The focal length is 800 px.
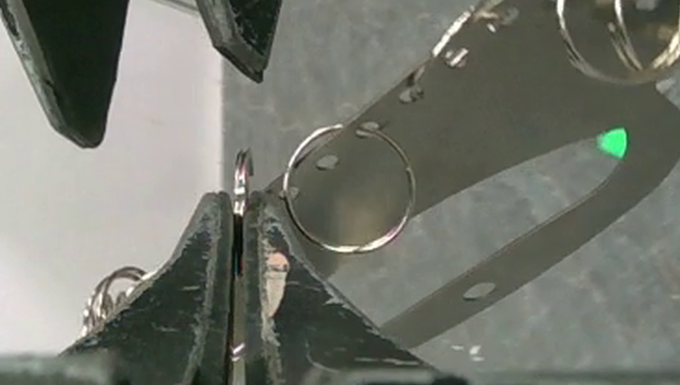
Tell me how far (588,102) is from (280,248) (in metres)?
0.065

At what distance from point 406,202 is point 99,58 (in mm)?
99

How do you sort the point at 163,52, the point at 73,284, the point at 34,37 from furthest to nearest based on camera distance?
the point at 163,52 > the point at 73,284 > the point at 34,37

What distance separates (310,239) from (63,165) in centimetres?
83.9

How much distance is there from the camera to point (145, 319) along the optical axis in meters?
0.091

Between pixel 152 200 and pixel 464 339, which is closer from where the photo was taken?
pixel 464 339

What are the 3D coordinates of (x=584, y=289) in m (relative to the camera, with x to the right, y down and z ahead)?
(0.155, 0.061, 0.544)

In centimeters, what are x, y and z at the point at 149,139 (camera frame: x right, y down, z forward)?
(-24.7, -6.8, 100.7)

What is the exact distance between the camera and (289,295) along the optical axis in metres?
0.100

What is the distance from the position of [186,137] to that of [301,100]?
22.1 centimetres

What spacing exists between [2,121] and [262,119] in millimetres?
306

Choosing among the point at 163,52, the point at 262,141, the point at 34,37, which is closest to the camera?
the point at 34,37

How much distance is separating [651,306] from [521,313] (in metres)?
0.097

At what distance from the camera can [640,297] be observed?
1.682 ft

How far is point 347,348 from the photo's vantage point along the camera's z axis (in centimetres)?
8.4

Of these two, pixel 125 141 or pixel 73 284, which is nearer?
pixel 73 284

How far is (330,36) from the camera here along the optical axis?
2.869 feet

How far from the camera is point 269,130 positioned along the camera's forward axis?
3.082 ft

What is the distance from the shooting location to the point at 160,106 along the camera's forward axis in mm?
1040

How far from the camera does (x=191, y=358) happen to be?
80 mm

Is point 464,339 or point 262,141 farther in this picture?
point 262,141

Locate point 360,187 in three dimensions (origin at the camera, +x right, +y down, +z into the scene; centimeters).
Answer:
(0.3, -0.1, 14.5)

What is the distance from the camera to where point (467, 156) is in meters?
0.149
